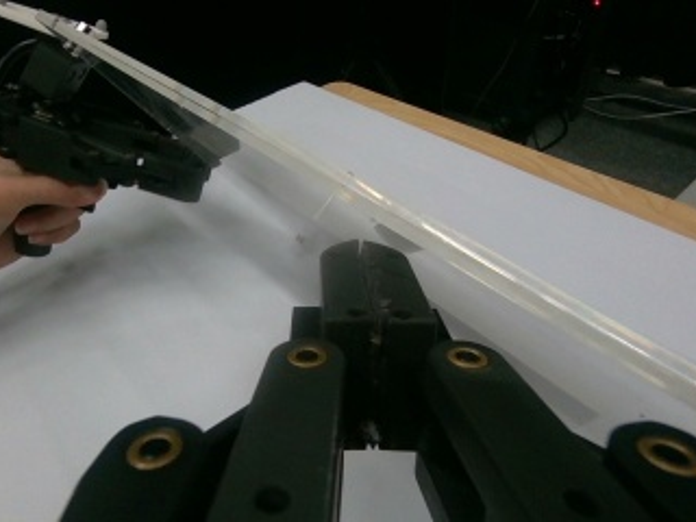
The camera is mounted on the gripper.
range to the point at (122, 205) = 44.6 centimetres
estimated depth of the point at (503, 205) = 42.5 centimetres
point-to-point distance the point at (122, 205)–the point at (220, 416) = 26.3 centimetres
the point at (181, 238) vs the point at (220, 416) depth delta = 12.5 centimetres
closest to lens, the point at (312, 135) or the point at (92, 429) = The point at (92, 429)
